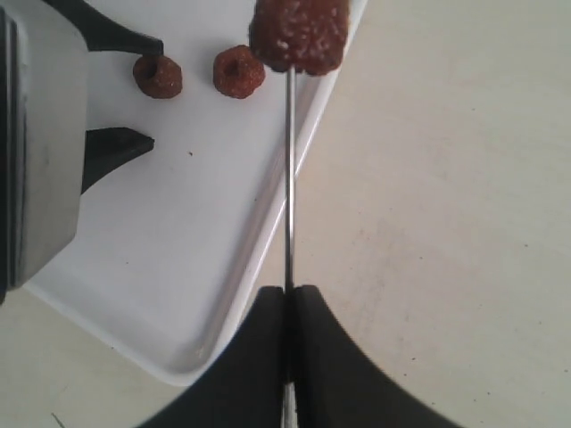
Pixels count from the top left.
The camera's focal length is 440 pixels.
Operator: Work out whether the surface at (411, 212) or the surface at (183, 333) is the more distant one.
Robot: the surface at (183, 333)
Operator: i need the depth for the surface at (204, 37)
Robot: 24.1 cm
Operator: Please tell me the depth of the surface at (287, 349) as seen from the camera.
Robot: 10.6 cm
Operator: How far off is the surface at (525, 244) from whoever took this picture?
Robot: 18.8 cm
